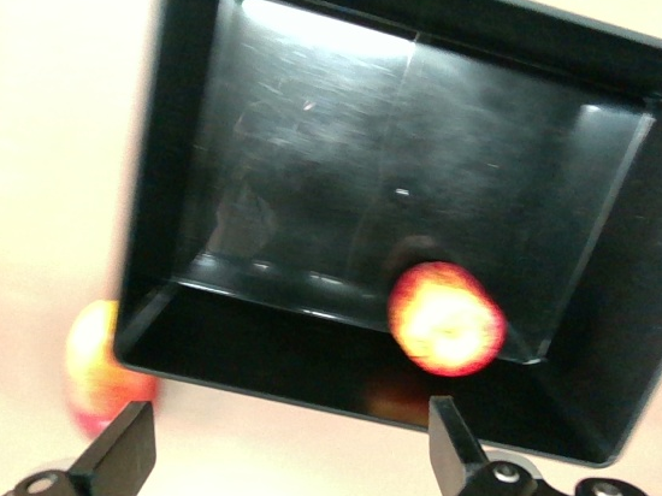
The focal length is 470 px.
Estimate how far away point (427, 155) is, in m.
0.33
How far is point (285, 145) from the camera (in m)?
0.33
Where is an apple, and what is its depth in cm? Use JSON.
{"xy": [447, 324], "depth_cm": 29.6}
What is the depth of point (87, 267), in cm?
35.7
